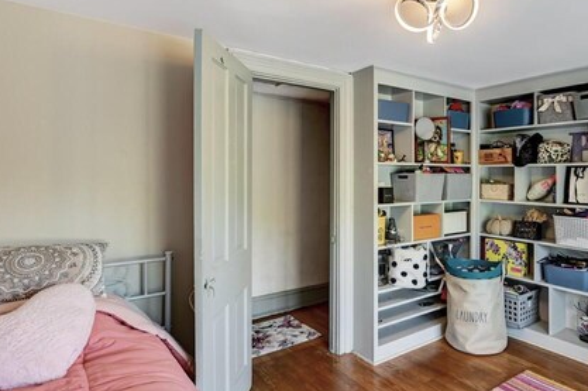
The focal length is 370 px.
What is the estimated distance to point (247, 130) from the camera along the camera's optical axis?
8.14 feet

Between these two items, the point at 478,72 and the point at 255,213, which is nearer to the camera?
the point at 478,72

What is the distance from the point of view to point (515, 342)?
2.96 m

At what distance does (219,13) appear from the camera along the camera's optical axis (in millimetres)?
1899

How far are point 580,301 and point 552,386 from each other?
0.94 meters

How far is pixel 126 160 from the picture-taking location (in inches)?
89.0

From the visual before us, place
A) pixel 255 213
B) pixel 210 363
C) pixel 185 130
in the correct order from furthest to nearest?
pixel 255 213 → pixel 185 130 → pixel 210 363

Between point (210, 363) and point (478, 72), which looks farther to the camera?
point (478, 72)

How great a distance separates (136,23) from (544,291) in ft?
12.3

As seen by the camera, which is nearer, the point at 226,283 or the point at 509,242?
the point at 226,283

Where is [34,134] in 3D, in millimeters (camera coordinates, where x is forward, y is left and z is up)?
(2062, 1263, 311)

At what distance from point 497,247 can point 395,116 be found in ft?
5.16

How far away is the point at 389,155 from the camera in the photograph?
2.92m

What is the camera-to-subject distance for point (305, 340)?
326 cm

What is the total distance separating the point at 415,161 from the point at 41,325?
2491 mm

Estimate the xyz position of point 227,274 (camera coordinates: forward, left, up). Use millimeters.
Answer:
(2175, 346, -435)

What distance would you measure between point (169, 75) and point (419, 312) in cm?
260

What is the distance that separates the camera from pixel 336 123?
9.42ft

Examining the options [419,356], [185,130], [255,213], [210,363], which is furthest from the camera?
[255,213]

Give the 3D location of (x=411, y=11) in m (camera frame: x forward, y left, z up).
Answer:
(1.60, -0.54, 0.85)

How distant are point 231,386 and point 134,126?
158 cm

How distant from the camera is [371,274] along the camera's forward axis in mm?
2800

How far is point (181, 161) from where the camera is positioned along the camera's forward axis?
7.89ft
